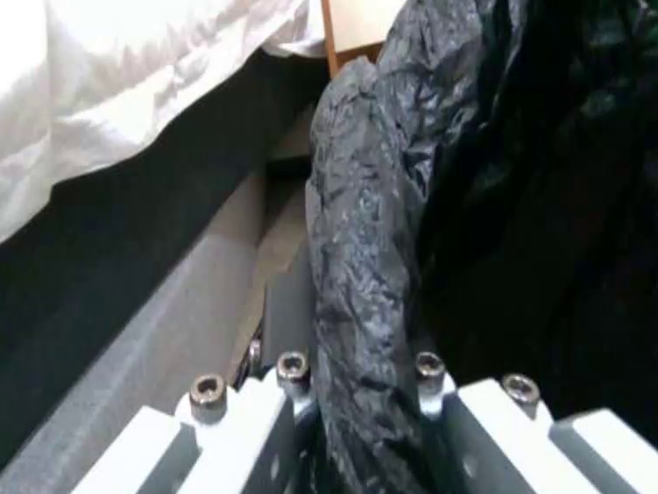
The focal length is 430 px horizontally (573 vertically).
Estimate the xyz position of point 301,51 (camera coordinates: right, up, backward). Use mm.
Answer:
(-48, 250, -739)

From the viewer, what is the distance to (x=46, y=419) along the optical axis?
31.4 centimetres

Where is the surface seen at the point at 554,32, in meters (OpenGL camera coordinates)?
(0.076, 0.055, -0.154)

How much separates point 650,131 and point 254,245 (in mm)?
745

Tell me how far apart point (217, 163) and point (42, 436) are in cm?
32.6

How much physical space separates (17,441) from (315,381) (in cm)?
30.4

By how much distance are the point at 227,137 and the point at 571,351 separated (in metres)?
0.46

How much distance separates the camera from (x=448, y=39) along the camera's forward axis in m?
0.13

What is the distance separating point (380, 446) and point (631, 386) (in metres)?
0.18

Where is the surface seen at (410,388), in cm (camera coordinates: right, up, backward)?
(1.7, -2.3, -9.3)

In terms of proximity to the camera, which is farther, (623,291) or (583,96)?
(623,291)

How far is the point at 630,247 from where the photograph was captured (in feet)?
0.66

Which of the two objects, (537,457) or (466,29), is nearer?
(537,457)

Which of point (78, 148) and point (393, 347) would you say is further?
point (78, 148)

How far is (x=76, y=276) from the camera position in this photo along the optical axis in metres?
0.34

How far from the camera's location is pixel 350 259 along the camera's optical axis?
0.348ft

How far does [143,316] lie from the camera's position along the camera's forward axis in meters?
0.42

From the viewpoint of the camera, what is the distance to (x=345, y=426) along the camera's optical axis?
0.304 ft

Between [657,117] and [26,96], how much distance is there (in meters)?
0.31

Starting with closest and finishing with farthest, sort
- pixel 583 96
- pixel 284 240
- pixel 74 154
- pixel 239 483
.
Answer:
pixel 239 483, pixel 583 96, pixel 74 154, pixel 284 240

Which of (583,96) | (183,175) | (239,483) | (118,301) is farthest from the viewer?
(183,175)

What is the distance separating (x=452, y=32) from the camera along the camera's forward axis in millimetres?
126

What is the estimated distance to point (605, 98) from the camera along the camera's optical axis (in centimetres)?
17.1
